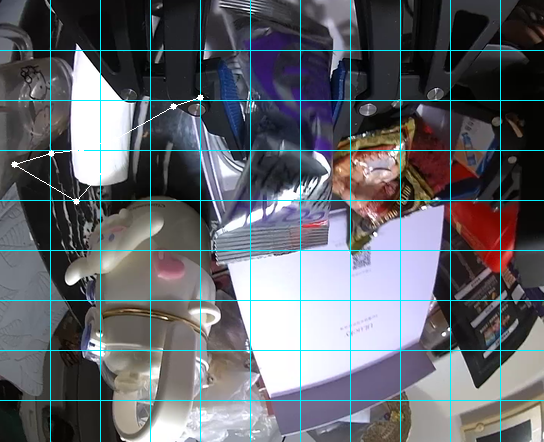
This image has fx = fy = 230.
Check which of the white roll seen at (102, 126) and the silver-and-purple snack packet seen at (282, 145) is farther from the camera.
white roll
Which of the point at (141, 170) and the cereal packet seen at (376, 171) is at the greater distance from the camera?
point at (141, 170)
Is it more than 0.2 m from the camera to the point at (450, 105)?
no
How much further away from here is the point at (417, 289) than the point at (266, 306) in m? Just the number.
0.032
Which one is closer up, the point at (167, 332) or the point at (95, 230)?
point at (167, 332)
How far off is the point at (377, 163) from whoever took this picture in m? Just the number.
0.131
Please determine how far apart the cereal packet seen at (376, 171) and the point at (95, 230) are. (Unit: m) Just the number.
0.200
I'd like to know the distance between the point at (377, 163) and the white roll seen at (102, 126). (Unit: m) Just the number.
0.190
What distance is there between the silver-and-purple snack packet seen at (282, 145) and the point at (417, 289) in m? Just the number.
0.237
